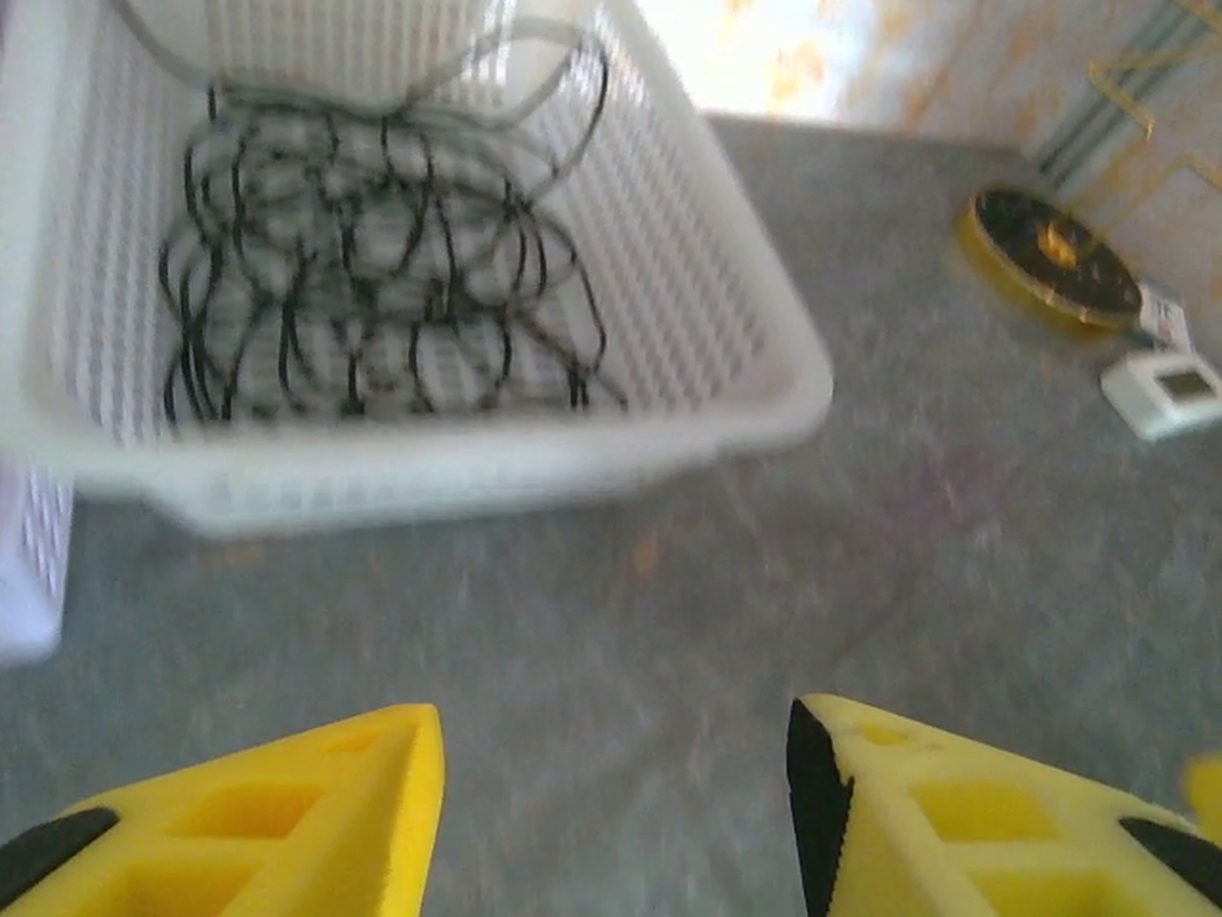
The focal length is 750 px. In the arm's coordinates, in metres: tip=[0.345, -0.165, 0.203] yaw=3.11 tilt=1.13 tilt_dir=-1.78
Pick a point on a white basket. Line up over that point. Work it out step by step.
White basket: at (764, 365)
Going straight down, the gripper lands at: (417, 910)
Offset right in the image ≈ 0.096 m
Offset up in the image ≈ 0.177 m
Image right, in the arm's axes = (cos(yaw), sin(yaw)) = (cos(3.11), sin(3.11)) = (-1.000, 0.032)
Image up, in the arm's axes = (-sin(yaw), cos(yaw)) = (-0.032, -1.000)
Move = offset right × image right + offset up × image up = 0.096 × (-1.000, 0.032) + 0.177 × (-0.032, -1.000) = (-0.102, -0.174) m
New position = tip + move = (0.345, -0.165) + (-0.102, -0.174) = (0.243, -0.339) m
Distance to move = √((-0.102)² + (-0.174)²) = 0.202 m
Lined up before moving (within 0.02 m)? 0.202 ≥ 0.02, so no
